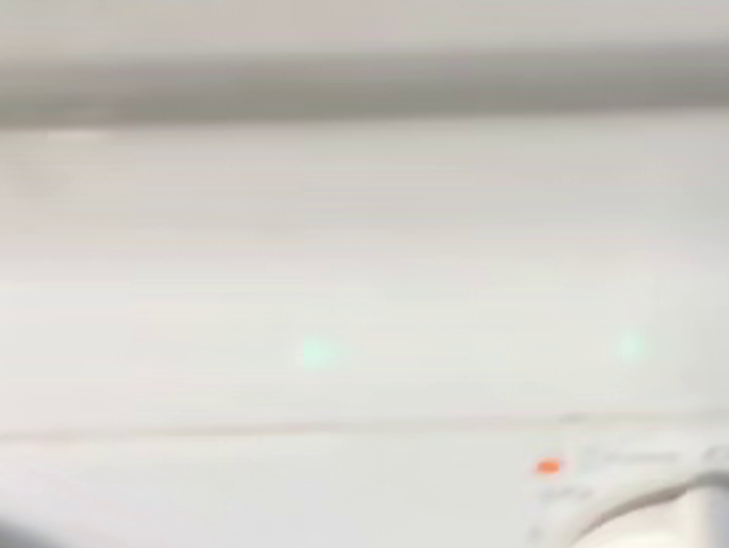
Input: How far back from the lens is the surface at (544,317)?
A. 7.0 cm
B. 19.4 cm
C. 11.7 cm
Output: B
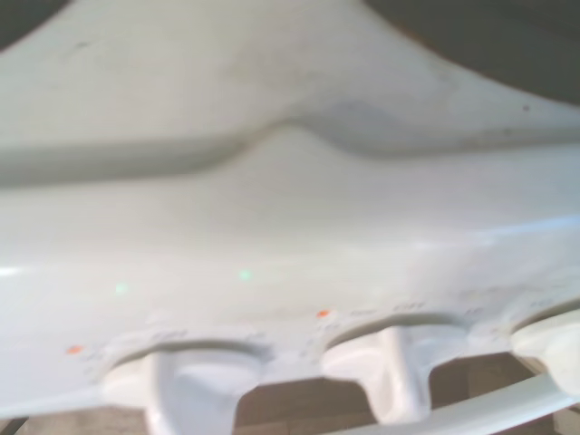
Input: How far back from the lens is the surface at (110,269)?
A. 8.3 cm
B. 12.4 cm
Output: B
